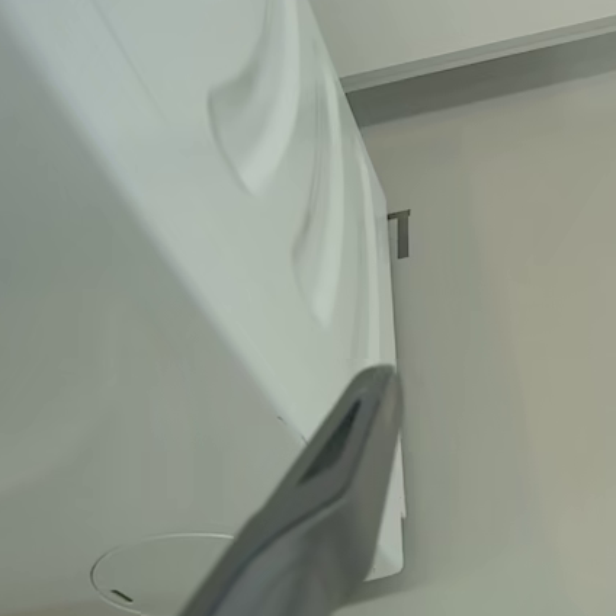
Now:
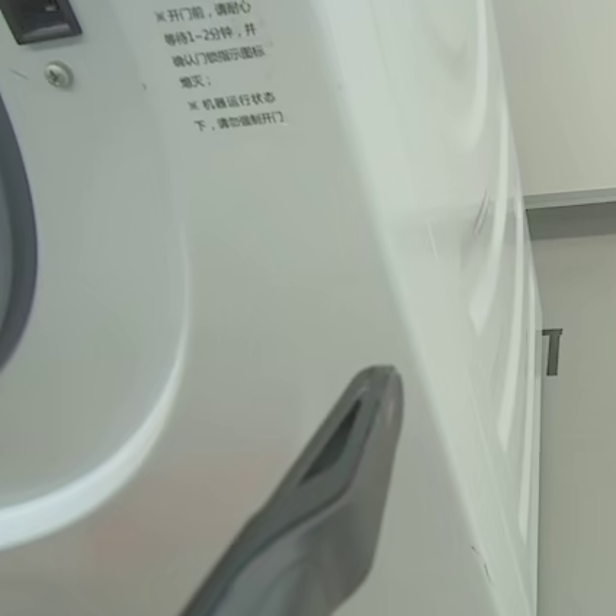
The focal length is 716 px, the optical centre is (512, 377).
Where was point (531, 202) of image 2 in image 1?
[351, 83]
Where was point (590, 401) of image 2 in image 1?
[443, 279]
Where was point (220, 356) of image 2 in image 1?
out of view
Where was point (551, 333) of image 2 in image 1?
[398, 216]
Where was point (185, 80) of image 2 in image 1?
out of view
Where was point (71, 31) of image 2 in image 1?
out of view
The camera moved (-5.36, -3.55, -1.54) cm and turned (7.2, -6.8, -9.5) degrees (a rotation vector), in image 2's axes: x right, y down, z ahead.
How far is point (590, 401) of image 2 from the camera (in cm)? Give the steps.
In image 1: (443, 279)
Lens distortion: small
Corrected for the turn = (443, 279) rotated by (-7.2, 6.8, 9.5) degrees = (538, 367)
Disparity in x = 538 − 590 = -52 px
Pixels from centre = 538 − 512 = 26 px
Depth = (focal length × move right − pixels from centre × move ahead) / disparity = (716 × (-5.36) − 26 × (-1.54)) / (-52) = (-3837.76 − (-40.04)) / (-52) = -3797.72 / (-52) = 73.0 cm
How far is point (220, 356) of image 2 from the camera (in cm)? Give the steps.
In image 1: out of view, so can't triangulate
Depth by eye ≈ 28.0 cm
